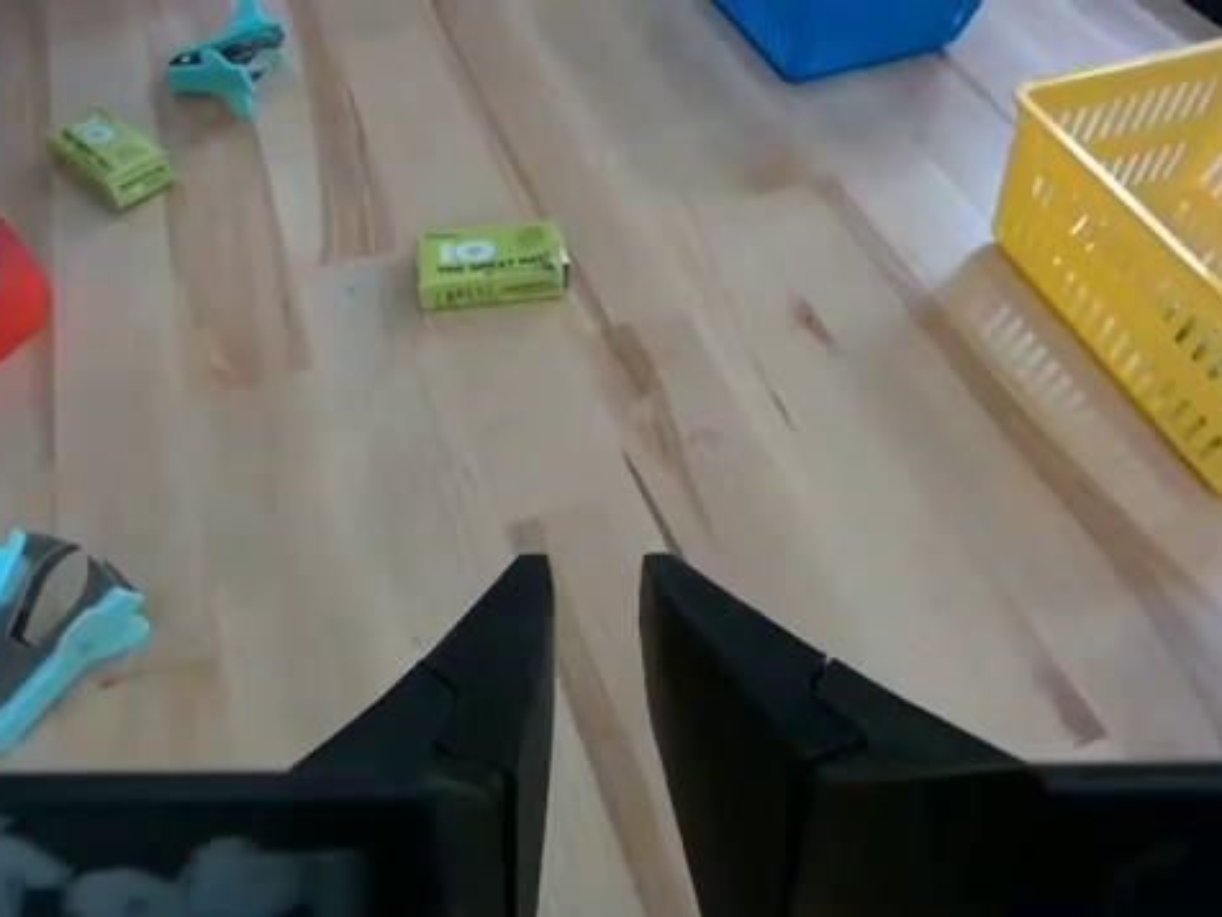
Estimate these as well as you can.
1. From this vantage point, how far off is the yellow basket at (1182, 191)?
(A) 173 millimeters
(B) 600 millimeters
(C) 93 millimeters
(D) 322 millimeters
(D)
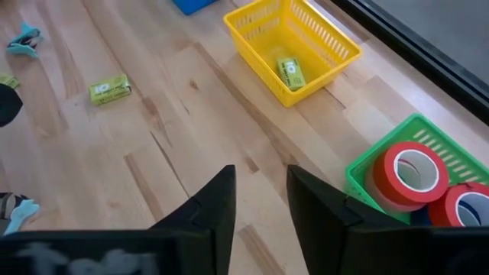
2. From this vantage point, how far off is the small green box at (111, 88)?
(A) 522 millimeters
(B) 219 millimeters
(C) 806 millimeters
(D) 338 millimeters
(D)
